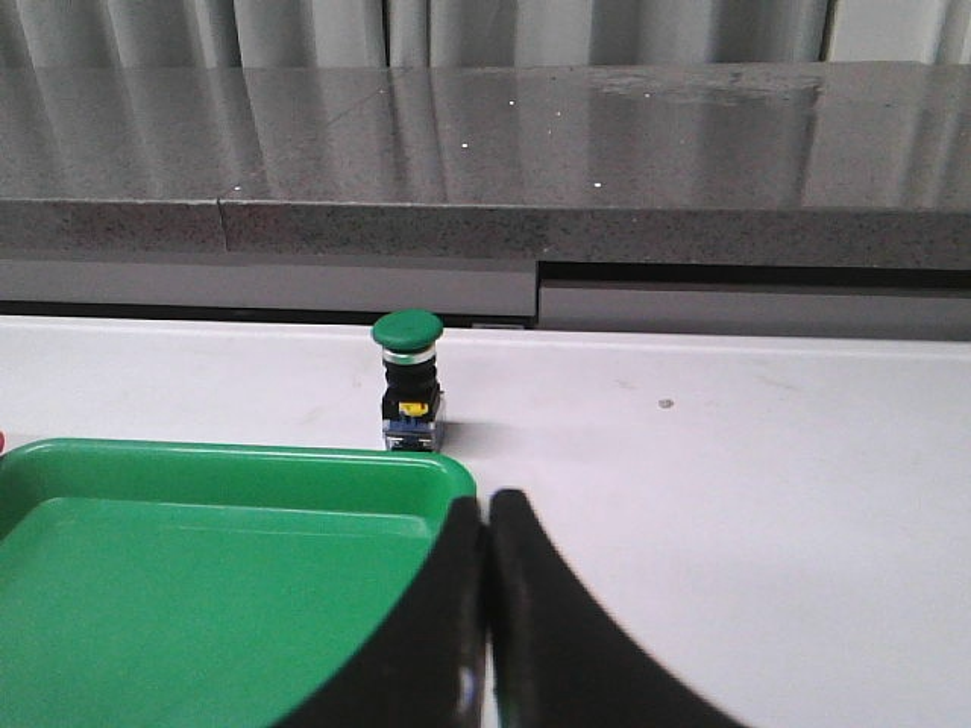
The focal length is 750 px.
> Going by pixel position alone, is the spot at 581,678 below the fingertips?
Yes.
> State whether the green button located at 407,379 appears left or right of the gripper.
Looks like left.
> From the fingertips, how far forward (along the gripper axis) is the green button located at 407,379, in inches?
10.5 in along the approach axis.
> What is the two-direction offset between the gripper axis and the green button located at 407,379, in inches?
The gripper should go 1.7 in left and 3.4 in down.
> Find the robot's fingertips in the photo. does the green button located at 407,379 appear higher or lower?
The green button located at 407,379 is higher in the photo.
